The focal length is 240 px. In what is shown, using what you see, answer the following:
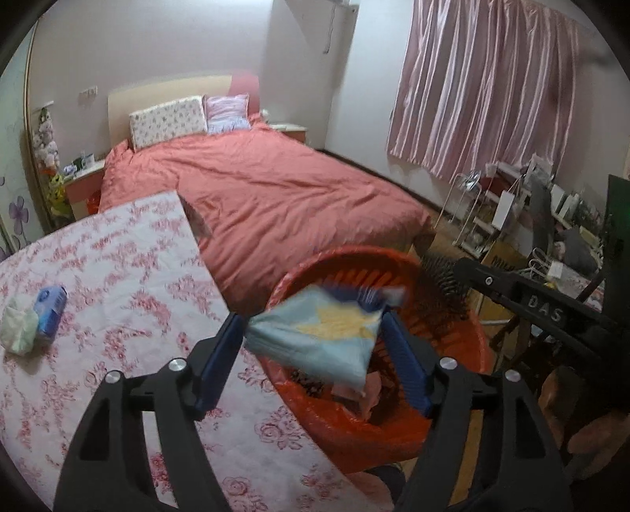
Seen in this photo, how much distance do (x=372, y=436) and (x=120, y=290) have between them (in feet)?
0.966

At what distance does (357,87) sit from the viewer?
2.313m

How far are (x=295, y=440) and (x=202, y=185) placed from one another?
1097 millimetres

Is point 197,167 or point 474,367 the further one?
point 197,167

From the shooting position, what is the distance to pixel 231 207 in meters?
0.861

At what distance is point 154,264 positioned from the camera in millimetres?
250

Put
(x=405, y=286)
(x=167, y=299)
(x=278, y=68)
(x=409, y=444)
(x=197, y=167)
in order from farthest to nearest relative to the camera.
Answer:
1. (x=278, y=68)
2. (x=197, y=167)
3. (x=405, y=286)
4. (x=167, y=299)
5. (x=409, y=444)

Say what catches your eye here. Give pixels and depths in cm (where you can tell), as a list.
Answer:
- blue packet (51,310)
- floral table (117,275): 22.3 cm
- red bin (482,347): 22.7 cm
- dark wrapper (307,383)
- salmon cover (275,189): 102.5 cm
- crumpled white tissue (17,329)

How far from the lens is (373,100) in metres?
2.253

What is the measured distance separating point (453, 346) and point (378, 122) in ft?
8.750

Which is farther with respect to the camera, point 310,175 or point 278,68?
point 278,68

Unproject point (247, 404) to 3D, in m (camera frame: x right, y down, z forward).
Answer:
(-0.051, 0.113, 0.156)

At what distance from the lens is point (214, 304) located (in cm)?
22.3

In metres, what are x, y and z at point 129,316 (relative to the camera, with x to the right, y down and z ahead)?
(-0.189, 0.060, 0.189)

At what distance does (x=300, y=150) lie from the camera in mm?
1525

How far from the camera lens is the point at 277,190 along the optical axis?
101.1 cm

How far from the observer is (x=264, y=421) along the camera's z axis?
0.147 meters

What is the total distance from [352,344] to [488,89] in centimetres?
232.3
